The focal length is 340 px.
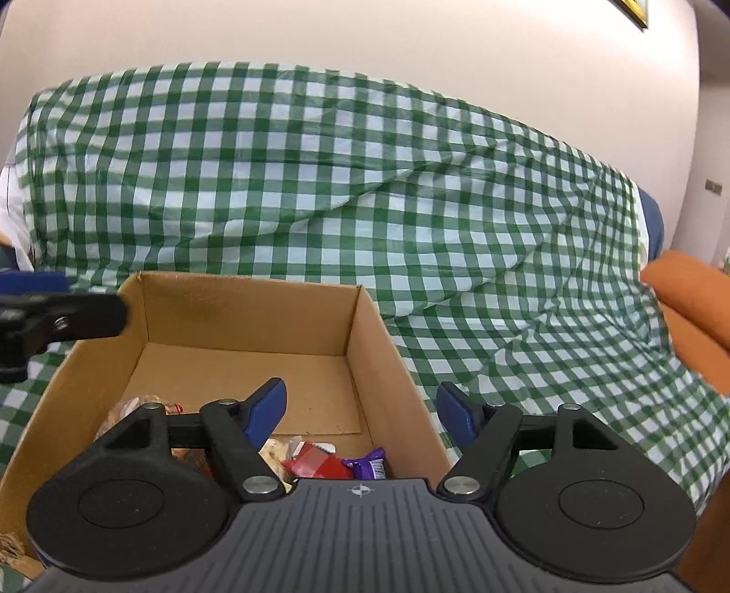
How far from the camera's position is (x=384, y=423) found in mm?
303

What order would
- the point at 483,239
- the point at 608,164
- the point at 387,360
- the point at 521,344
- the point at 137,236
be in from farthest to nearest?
the point at 608,164 > the point at 483,239 > the point at 521,344 > the point at 137,236 > the point at 387,360

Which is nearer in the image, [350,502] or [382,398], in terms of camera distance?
[350,502]

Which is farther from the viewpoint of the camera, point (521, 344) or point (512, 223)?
point (512, 223)

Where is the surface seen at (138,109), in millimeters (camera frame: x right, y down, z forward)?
(-433, -381, 475)

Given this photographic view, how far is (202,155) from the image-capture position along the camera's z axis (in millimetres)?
538

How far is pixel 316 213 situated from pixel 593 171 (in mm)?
825

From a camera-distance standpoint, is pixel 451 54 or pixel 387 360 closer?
pixel 387 360

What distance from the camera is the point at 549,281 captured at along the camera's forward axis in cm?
74.5

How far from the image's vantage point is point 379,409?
0.316 metres

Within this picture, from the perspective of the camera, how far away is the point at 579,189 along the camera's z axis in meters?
0.764

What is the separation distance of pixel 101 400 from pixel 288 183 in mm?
477

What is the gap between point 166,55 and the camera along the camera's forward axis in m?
0.518

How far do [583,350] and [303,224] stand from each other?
0.639 m

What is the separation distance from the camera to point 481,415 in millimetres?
97

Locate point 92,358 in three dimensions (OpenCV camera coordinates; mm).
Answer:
(-245, 48, 237)

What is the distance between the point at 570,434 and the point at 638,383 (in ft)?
2.367

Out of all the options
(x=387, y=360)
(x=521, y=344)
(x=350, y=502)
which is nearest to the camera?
(x=350, y=502)

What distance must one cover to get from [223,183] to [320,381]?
1.331 feet

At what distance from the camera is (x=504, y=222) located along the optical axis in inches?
27.75

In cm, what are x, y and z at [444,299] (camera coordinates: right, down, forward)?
(14.9, -1.0, 60.3)

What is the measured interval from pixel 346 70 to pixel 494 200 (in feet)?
1.450

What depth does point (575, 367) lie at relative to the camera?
0.564m
